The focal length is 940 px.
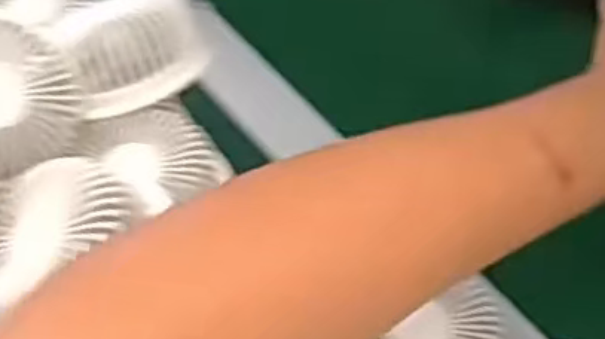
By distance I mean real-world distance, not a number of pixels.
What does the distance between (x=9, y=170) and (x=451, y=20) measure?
0.436 meters

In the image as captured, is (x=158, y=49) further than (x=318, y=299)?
Yes

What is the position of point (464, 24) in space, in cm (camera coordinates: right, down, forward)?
(12.5, -11.2, 74.7)

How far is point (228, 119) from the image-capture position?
1.844 ft

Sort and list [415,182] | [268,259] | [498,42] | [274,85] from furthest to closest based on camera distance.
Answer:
[498,42]
[274,85]
[415,182]
[268,259]

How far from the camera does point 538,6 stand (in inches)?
28.02

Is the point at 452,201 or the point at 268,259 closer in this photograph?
the point at 268,259

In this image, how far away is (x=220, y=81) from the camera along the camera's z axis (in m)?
0.566

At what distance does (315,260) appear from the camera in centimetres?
27.3

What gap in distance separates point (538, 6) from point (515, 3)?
1.8 cm

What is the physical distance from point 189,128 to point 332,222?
0.198 metres

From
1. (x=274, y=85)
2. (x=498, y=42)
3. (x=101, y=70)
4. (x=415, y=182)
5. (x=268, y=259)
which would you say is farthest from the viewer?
(x=498, y=42)

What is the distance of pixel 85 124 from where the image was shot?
1.499 ft

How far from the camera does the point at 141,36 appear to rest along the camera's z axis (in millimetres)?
474

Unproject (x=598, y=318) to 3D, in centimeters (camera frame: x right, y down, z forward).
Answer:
(28.2, 14.4, 92.5)

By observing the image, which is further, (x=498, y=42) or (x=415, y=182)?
(x=498, y=42)

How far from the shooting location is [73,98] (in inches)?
16.95

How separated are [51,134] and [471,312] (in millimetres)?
217

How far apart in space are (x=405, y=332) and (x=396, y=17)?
14.72 inches

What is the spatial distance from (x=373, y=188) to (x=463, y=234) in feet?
0.132

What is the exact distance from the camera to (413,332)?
45.3 centimetres

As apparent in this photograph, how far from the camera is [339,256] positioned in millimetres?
278

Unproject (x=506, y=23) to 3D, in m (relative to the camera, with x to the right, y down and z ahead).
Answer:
(0.153, -0.110, 0.731)
